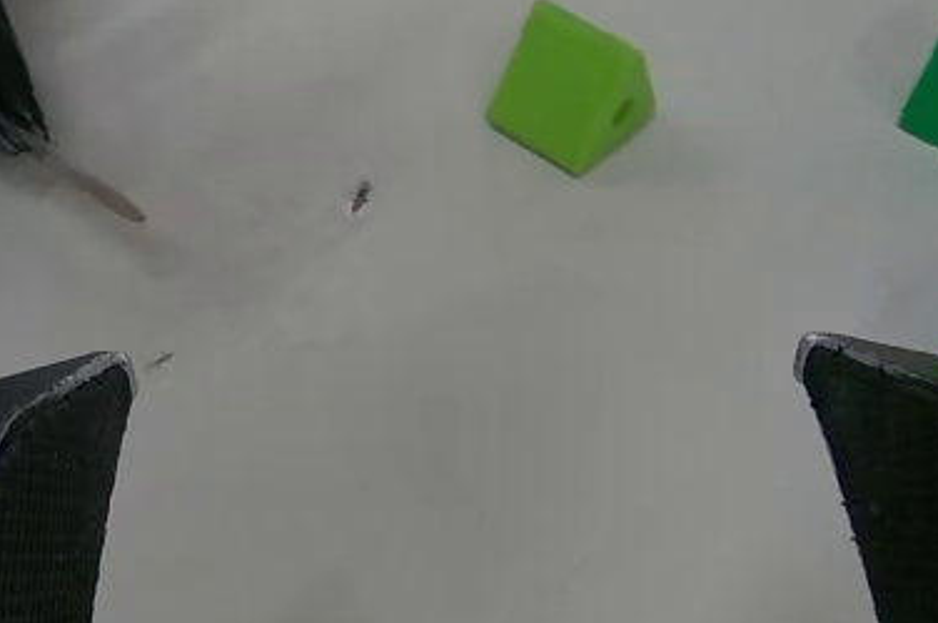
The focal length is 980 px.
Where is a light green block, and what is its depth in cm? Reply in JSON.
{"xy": [572, 88], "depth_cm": 22.4}
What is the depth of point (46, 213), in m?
0.229
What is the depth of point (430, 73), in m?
0.254
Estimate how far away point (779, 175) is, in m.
0.225
